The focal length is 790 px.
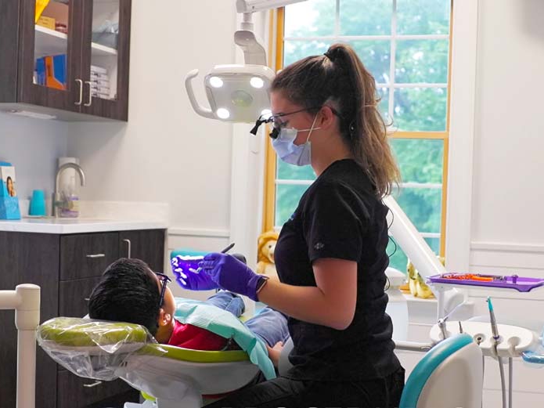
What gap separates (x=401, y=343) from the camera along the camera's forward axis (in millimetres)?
2056

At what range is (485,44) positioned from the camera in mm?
3581

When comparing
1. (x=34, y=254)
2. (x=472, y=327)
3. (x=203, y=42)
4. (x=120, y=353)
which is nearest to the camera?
(x=120, y=353)

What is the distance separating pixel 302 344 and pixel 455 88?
226 centimetres

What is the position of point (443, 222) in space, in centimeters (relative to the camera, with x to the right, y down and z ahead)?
(81, 9, 376)

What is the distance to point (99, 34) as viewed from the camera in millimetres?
3906

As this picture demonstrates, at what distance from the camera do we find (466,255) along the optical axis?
3.57 m

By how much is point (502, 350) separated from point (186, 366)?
92 centimetres

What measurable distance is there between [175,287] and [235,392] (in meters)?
2.29

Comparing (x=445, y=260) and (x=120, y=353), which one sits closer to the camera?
(x=120, y=353)

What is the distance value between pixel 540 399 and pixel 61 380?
207 centimetres

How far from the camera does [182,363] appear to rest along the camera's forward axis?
5.15 feet

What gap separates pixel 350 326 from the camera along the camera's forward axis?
159 centimetres

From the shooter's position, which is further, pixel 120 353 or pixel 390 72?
pixel 390 72

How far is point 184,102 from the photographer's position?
4001 mm

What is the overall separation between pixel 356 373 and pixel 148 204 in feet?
8.62

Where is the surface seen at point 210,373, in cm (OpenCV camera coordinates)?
(-12, 34, 161)

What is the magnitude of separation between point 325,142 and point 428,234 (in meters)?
2.22

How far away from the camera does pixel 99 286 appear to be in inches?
66.0

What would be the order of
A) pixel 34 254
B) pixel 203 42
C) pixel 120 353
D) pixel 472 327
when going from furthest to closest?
pixel 203 42 → pixel 34 254 → pixel 472 327 → pixel 120 353

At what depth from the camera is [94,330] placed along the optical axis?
1501mm

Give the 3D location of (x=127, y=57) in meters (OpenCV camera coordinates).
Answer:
(-0.73, -0.74, 4.05)

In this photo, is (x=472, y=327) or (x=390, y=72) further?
(x=390, y=72)
